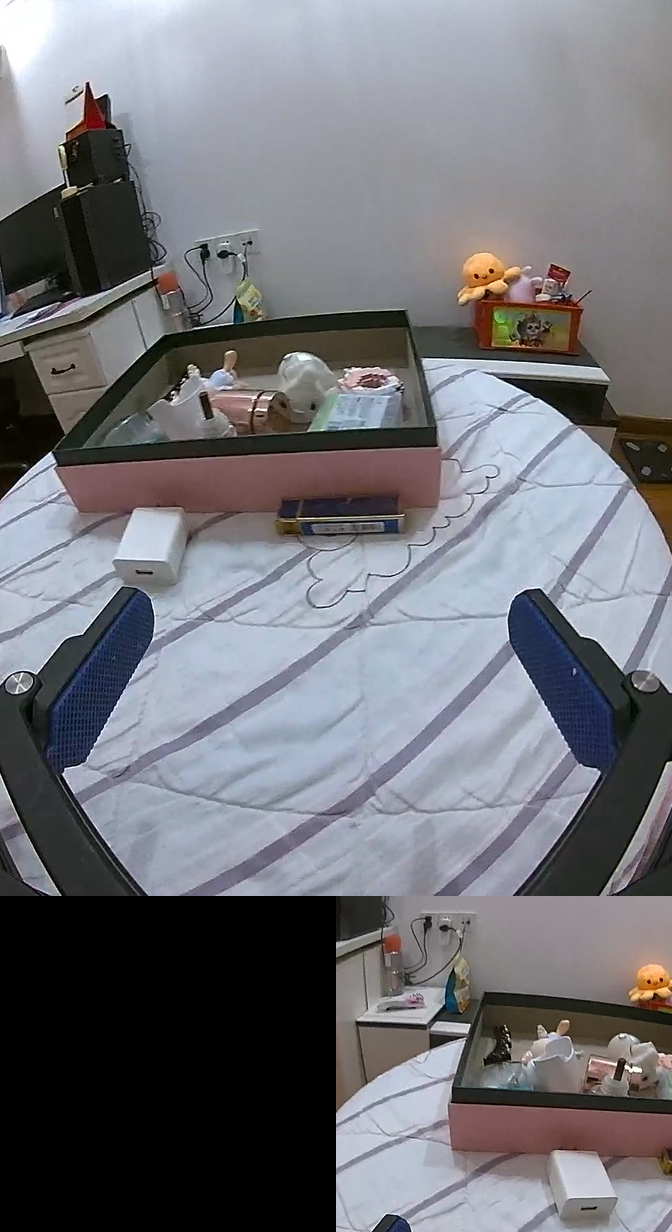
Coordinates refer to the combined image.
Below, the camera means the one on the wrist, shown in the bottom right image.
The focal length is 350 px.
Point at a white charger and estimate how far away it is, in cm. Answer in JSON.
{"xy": [581, 1185], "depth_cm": 23.8}
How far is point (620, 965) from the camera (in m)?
1.381
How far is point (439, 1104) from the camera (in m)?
0.320
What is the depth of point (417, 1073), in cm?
35.9
